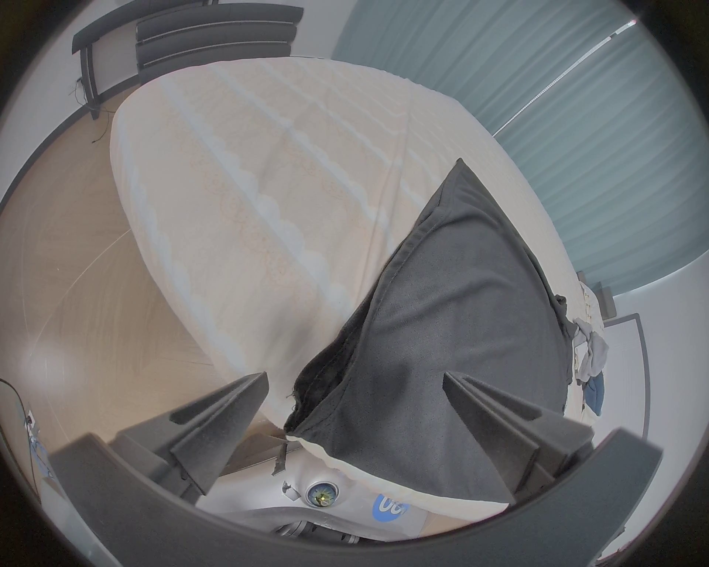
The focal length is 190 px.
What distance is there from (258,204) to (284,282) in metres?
0.061

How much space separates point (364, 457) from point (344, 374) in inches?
2.68

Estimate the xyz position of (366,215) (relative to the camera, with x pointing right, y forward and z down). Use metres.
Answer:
(0.012, 0.157, -0.058)

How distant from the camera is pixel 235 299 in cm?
10.3

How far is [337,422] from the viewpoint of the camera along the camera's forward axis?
0.355 ft

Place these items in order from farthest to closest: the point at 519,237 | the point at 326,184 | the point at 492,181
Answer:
the point at 492,181, the point at 519,237, the point at 326,184

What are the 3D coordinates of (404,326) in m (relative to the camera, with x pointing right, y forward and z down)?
(0.038, 0.139, 0.032)

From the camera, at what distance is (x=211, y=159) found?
0.114 m

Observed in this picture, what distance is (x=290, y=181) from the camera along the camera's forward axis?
137 millimetres

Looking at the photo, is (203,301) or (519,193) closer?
(203,301)

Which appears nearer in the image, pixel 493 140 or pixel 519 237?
pixel 519 237

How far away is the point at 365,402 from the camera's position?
0.387 ft

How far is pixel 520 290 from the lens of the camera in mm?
235

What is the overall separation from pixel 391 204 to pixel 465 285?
4.31 inches

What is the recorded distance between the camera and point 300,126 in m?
0.162

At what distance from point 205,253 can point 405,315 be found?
14.6 centimetres

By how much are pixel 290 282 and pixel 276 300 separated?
0.014 metres

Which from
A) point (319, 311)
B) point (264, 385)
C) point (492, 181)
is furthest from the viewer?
point (492, 181)

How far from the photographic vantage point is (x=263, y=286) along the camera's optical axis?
0.110 m

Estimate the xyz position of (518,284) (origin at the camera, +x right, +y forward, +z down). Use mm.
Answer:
(255, 237, 1)

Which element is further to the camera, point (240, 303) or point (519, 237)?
point (519, 237)

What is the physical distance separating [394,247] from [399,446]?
16.2 centimetres

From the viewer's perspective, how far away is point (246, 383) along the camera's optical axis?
0.237 ft
